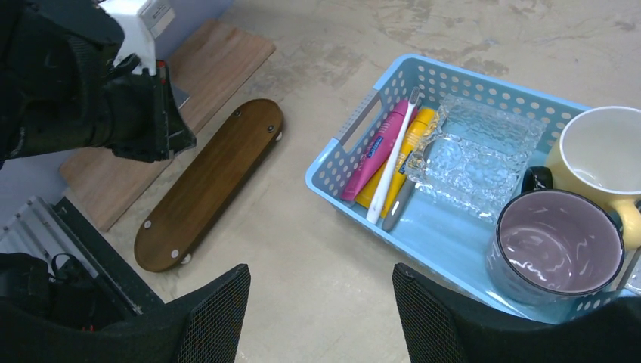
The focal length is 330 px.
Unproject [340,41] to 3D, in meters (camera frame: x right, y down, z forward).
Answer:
(0.025, -0.253, 0.572)

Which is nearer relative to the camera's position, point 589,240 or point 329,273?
point 589,240

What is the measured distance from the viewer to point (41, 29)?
0.650 ft

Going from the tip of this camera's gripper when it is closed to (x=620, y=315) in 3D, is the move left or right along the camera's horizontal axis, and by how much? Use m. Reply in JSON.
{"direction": "right", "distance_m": 0.037}

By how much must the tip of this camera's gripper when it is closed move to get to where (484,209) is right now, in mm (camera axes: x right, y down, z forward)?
(155, -13, 168)

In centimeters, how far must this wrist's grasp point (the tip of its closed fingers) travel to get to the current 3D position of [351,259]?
25.9

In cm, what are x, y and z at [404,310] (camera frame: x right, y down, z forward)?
(3.0, 4.7, 12.4)

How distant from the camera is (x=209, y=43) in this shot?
0.670m

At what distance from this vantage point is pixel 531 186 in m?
0.306

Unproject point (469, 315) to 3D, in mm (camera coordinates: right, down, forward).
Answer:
(34, 31, 77)

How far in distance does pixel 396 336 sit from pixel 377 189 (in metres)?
0.165

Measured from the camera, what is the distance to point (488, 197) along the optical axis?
0.303 meters

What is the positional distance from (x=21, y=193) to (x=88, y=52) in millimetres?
591

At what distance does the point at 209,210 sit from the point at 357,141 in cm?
22.9

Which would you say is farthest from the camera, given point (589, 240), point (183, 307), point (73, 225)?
point (73, 225)

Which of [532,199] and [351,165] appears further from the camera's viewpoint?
[351,165]

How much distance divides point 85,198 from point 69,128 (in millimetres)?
413

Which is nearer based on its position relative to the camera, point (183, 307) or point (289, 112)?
point (183, 307)

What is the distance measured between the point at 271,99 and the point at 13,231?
1.800 ft

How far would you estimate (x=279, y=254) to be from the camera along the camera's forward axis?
43.0cm

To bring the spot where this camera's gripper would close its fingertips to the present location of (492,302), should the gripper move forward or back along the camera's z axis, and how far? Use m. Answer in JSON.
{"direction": "forward", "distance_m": 0.115}

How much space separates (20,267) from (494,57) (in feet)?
2.193

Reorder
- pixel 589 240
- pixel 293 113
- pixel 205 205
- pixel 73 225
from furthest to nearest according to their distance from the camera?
pixel 73 225 > pixel 293 113 > pixel 205 205 > pixel 589 240

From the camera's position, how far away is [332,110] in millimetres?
509

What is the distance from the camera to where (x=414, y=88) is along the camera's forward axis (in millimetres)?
402

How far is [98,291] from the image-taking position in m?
0.484

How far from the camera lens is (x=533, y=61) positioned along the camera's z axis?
0.441 m
